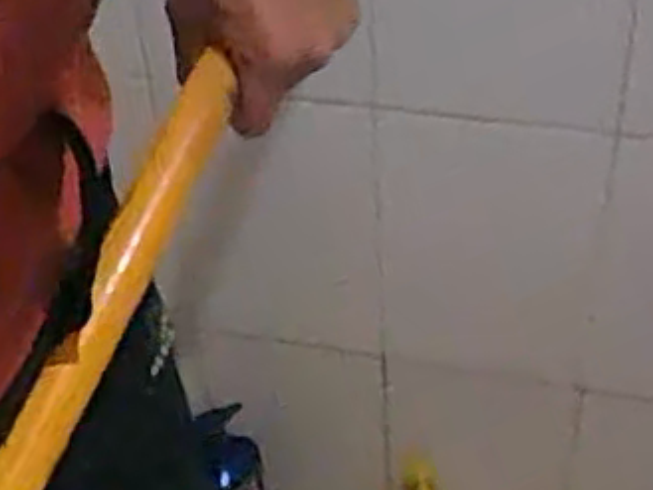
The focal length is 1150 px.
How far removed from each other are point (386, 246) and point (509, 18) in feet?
1.056

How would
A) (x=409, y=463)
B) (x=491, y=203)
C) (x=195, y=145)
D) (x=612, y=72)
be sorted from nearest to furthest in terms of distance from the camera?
(x=195, y=145)
(x=612, y=72)
(x=491, y=203)
(x=409, y=463)

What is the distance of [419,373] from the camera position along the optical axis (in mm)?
1221

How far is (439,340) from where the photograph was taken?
1.218 metres

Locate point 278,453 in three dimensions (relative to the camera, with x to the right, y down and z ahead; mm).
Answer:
(-55, 240, 1315)

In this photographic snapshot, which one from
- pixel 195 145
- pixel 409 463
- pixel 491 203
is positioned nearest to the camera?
pixel 195 145

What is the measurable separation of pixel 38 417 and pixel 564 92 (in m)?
0.529

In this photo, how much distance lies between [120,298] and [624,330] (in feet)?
2.291

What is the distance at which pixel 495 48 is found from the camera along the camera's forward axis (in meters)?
0.912

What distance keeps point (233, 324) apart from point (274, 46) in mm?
763

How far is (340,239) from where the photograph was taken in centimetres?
116.7

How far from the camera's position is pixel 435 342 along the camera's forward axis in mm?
1219

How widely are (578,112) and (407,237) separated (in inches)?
12.15

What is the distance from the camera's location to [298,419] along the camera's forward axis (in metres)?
1.299

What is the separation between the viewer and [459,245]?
1.130 meters

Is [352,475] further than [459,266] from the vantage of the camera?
Yes

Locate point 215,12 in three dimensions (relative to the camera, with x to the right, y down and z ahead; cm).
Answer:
(-5.3, -11.1, 56.3)

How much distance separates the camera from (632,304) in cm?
109.1

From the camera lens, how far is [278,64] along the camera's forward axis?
1.829 feet

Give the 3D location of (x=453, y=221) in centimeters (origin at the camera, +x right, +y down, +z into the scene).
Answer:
(12.4, -2.3, 111.5)

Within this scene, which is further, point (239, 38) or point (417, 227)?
point (417, 227)

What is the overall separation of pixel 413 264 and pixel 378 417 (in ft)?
0.610

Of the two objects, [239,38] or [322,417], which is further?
[322,417]
